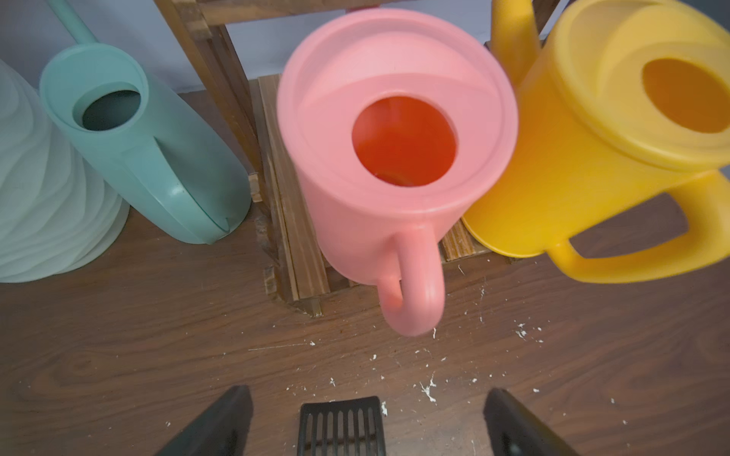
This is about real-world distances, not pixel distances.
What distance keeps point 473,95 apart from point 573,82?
0.048 m

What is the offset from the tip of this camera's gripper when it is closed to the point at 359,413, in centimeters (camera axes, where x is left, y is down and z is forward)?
(0.7, 13.6, 20.8)

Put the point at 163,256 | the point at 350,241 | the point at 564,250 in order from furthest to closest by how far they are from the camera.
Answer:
1. the point at 163,256
2. the point at 564,250
3. the point at 350,241

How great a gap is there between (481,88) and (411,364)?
12.07 inches

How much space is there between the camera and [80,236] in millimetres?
312

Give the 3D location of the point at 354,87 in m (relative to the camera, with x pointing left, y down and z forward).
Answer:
(0.004, -0.058, 0.100)

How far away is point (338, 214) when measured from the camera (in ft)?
0.317

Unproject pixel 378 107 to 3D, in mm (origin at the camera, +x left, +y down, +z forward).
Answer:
(-6, -53, 104)

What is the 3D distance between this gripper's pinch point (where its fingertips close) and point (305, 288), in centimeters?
10.7

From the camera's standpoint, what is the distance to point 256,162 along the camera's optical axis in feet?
0.693

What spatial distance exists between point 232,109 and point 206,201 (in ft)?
0.552

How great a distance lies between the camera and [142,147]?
0.217m

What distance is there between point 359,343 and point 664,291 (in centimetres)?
48.6

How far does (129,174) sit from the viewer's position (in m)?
0.231

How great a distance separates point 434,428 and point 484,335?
13.0cm

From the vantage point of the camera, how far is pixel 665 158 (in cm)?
10.0

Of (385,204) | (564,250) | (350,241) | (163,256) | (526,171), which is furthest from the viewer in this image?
(163,256)

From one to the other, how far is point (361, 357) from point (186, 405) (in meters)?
0.203

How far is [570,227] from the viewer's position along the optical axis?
159 mm

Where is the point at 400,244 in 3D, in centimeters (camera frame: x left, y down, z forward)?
(-1.4, 0.0, 9.7)

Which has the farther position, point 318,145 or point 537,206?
point 537,206

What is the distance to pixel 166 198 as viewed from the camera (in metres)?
0.223

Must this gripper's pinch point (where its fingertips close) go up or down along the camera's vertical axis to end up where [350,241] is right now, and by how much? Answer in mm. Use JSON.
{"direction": "up", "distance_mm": 52}

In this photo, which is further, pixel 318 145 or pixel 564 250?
pixel 564 250

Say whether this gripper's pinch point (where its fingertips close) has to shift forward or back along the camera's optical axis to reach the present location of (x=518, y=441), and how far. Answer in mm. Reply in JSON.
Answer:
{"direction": "back", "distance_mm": 24}

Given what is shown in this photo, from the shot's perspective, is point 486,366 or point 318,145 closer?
point 318,145

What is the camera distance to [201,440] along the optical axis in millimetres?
66
